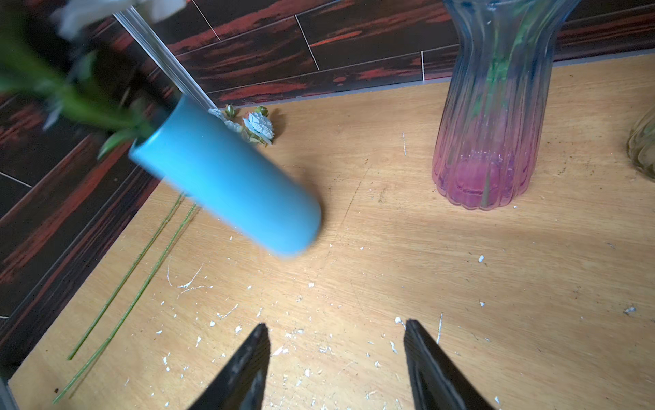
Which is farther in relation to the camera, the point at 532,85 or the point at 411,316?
the point at 411,316

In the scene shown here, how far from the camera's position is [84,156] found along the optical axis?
0.55m

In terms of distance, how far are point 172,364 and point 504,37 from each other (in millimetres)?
500

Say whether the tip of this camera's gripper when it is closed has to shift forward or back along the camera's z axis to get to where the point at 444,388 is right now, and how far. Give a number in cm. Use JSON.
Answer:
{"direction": "back", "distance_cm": 3.3}

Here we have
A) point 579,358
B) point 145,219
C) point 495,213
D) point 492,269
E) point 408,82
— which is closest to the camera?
point 579,358

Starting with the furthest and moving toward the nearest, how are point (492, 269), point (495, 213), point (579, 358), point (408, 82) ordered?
point (408, 82) > point (495, 213) > point (492, 269) > point (579, 358)

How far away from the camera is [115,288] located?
452 millimetres

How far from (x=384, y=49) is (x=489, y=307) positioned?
1.412ft

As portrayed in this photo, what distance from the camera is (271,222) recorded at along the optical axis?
0.27m

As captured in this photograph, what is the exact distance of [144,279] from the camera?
1.445ft

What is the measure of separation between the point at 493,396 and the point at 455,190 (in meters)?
0.18

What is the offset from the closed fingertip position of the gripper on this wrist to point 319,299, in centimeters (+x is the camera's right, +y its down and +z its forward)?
(-1.6, 6.5, 20.0)

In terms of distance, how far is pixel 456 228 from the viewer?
0.28 m

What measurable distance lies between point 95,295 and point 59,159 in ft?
0.98

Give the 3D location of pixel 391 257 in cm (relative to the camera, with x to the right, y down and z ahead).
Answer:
(7.6, 6.3, 29.0)

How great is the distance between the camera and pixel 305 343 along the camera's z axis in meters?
0.27

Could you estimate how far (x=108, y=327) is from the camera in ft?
1.34

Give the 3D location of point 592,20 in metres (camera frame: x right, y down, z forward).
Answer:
(0.357, -0.233, 0.312)

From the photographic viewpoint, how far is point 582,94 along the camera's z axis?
0.31 meters

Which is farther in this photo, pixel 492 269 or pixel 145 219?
pixel 145 219

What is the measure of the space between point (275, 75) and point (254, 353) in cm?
62.0

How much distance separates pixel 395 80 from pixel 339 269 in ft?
1.25

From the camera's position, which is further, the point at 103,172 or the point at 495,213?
the point at 103,172

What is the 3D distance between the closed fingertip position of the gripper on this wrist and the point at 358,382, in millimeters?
188

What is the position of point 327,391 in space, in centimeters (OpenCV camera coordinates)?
(-0.4, 18.5, 24.2)

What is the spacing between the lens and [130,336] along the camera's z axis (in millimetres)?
381

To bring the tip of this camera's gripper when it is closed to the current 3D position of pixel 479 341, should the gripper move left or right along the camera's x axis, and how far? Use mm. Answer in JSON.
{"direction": "right", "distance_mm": 140}
